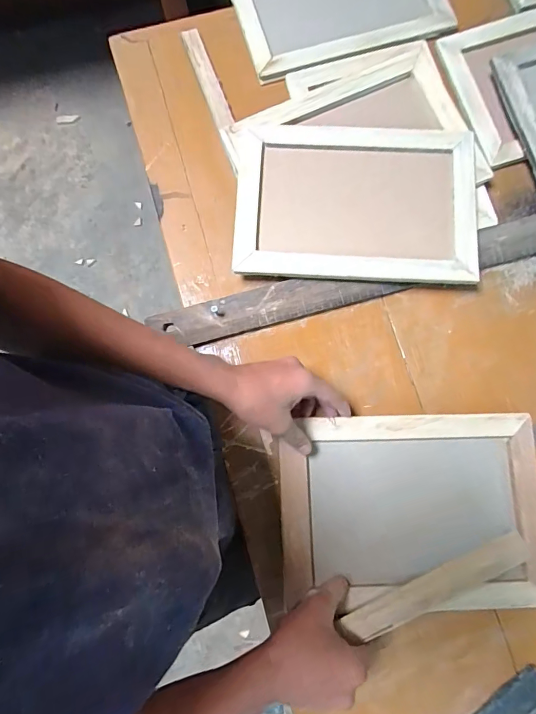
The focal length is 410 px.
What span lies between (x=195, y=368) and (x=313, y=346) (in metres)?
0.18

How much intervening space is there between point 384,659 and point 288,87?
73.8 centimetres

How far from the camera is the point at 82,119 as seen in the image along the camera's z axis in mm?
1478

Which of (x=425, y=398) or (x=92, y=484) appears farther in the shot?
(x=425, y=398)

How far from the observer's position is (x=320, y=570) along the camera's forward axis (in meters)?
0.46

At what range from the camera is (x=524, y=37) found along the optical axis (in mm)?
562

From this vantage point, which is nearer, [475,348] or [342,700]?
[342,700]

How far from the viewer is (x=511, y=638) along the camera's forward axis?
1.504ft

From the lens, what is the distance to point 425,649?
1.503 feet

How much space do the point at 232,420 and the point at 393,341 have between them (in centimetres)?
22.4

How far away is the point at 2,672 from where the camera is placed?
0.15 meters

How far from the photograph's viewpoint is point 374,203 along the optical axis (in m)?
0.53

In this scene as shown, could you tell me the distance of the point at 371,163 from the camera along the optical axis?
0.53m

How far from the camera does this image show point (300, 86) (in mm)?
581

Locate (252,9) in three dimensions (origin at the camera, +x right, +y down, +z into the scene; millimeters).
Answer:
(-24, -543, 641)

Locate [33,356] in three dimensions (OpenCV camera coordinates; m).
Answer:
(-0.170, 0.000, 0.298)

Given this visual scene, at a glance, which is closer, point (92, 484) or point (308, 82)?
point (92, 484)

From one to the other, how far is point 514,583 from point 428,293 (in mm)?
348

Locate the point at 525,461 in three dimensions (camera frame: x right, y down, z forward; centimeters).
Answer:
(29.8, 12.1, 47.6)

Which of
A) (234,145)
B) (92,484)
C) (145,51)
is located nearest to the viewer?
(92,484)

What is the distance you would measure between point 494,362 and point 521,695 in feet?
1.19

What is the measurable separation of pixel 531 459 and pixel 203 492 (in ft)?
1.28

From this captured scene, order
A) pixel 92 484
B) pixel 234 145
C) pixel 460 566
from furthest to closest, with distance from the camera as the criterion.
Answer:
pixel 234 145, pixel 460 566, pixel 92 484
